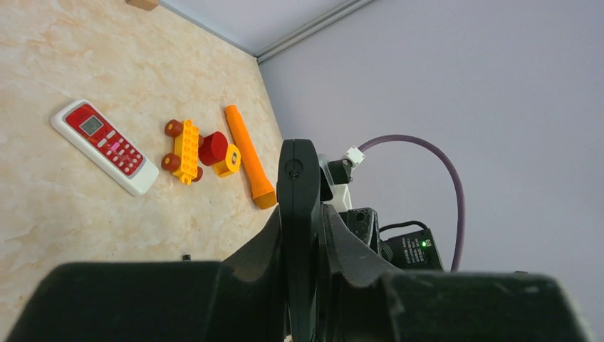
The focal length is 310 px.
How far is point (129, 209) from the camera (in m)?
0.397
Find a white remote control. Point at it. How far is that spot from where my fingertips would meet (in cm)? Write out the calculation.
Where the fingertips would meet: pixel (307, 211), depth ≈ 14.9 cm
White remote control: pixel (80, 122), depth ≈ 36.0 cm
Ahead = object depth - fingertip depth = 36.0 - 14.9 = 21.1 cm
Right of the fingertips ≈ -26.8 cm
Down from the fingertips ≈ -7.6 cm
Straight-line distance = sqrt(ahead^2 + right^2 + down^2) = sqrt(21.1^2 + (-26.8)^2 + (-7.6)^2) = 34.9 cm
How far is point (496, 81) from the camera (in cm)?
73.8
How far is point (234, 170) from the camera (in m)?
0.579
